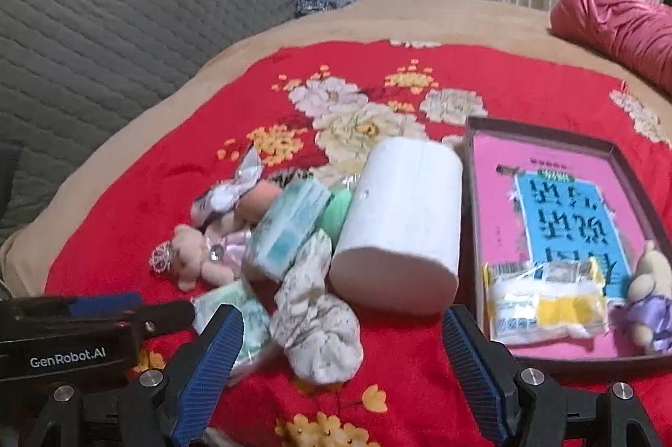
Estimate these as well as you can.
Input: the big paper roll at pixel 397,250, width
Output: 7.9 centimeters
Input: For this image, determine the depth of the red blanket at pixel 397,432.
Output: 18.5 centimeters
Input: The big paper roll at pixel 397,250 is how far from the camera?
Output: 20.1 centimeters
